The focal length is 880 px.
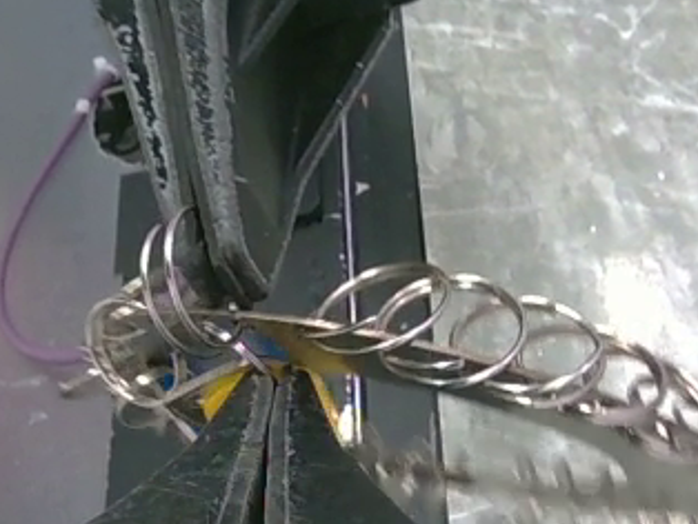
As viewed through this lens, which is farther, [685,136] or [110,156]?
[110,156]

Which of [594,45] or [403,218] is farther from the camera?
[594,45]

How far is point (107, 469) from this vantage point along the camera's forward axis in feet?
1.33

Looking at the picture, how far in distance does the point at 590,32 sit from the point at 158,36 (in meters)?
0.40

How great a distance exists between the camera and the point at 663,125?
17.79 inches

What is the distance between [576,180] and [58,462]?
29.1 cm

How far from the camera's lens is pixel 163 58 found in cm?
13.6

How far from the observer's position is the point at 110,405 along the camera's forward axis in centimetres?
42.5

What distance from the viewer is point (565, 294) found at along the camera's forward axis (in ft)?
1.36

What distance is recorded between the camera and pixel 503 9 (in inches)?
20.10

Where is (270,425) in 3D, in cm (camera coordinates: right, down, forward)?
(-1.0, 2.1, 11.4)

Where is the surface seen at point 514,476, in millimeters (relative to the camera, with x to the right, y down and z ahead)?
(71, 92, 377)

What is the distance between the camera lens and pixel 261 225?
140 mm

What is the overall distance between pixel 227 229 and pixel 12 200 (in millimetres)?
413

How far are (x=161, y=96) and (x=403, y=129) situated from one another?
35.5 centimetres

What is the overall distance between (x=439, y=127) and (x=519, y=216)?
72mm

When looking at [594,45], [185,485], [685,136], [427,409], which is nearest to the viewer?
[185,485]

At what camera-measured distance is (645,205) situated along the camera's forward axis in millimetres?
431

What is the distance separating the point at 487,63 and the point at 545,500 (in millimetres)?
245

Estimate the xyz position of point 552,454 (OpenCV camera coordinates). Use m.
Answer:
(0.087, 0.083, 0.378)

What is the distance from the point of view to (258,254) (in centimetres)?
13.8

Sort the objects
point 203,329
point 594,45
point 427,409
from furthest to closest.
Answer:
point 594,45 → point 427,409 → point 203,329

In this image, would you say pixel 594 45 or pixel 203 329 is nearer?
pixel 203 329
